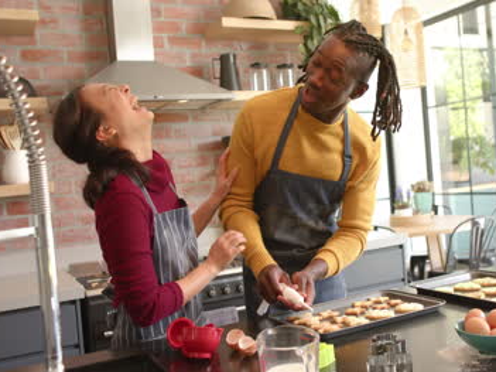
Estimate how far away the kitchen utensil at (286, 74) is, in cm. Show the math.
Edges: (285, 63), (285, 87)
Physical span ≈ 13.6 cm
Apparent span = 87 - 63 = 24 px
Focal length ≈ 590 px
Distance from the camera = focal length · physical span / apparent span = 590 · 13.6 / 24 = 334.3 cm
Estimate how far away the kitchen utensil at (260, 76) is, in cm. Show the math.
Edges: (260, 62), (260, 91)
Physical span ≈ 16.0 cm
Apparent span = 91 - 62 = 29 px
Distance from the camera = focal length · physical span / apparent span = 590 · 16.0 / 29 = 325.5 cm
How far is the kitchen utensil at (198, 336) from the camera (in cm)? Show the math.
Edges: (167, 333), (219, 345)
Physical span ≈ 9.9 cm
Apparent span = √((219 - 167)² + (345 - 333)²) = 53 px
Distance from the camera = focal length · physical span / apparent span = 590 · 9.9 / 53 = 110.2 cm
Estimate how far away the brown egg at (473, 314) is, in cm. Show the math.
Edges: (464, 316), (485, 316)
Physical span ≈ 3.8 cm
Apparent span = 485 - 464 = 21 px
Distance from the camera = focal length · physical span / apparent span = 590 · 3.8 / 21 = 106.8 cm
